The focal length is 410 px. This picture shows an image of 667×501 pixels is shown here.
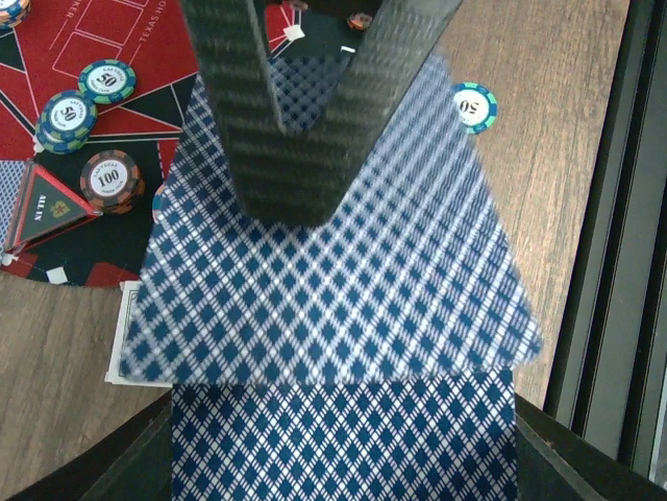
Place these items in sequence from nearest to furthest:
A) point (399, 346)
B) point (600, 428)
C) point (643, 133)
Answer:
1. point (399, 346)
2. point (600, 428)
3. point (643, 133)

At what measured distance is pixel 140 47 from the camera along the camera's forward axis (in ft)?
1.032

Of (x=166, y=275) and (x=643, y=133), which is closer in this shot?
(x=166, y=275)

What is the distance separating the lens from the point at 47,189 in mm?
289

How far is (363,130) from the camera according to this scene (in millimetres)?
63

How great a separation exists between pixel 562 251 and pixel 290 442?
0.257m

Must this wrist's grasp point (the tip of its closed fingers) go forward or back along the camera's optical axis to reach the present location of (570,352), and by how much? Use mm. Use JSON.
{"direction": "forward", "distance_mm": 162}

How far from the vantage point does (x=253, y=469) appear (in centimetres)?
7.0

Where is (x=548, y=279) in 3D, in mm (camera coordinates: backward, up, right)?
(-267, -16, 139)

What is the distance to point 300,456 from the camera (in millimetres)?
61

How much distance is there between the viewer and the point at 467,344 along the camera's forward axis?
69mm

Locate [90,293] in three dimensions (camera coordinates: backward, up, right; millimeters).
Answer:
(-281, -27, -172)

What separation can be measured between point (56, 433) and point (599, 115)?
1.409 feet

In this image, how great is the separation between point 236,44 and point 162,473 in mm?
70

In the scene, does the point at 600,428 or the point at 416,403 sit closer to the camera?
the point at 416,403

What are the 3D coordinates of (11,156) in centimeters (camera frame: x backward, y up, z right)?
(-30.3, 7.3, -24.4)

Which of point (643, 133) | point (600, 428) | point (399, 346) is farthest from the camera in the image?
point (643, 133)

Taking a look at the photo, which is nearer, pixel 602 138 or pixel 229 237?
pixel 229 237

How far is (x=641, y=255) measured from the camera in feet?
0.874

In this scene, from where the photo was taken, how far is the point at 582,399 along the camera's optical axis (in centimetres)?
25.2

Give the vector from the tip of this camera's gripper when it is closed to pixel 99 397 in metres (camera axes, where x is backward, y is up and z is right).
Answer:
(-0.172, -0.060, -0.158)

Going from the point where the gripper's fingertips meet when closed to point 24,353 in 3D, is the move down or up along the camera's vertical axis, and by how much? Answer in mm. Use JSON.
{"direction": "down", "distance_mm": 33}

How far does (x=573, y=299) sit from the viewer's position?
26.6 cm

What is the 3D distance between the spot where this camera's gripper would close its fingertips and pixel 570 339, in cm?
22.2

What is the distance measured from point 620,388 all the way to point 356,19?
1.010 feet

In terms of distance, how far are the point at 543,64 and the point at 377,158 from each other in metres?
0.286

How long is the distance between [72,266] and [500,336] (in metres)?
0.302
